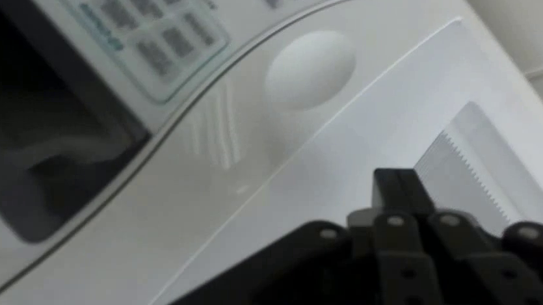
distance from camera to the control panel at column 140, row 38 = 18.1cm
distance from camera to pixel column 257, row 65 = 20.1cm
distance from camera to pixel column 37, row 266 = 13.9cm
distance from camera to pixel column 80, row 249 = 14.5cm
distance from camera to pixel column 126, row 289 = 14.8cm
